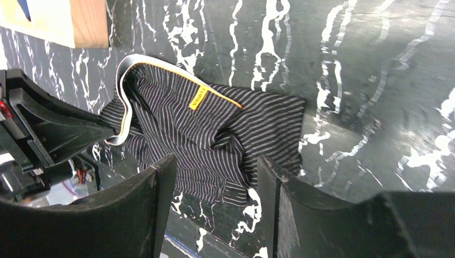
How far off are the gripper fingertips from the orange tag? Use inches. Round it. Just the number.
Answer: 5
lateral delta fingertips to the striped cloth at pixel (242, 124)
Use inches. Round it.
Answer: 1 right
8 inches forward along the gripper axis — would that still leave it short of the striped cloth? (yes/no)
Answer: No.
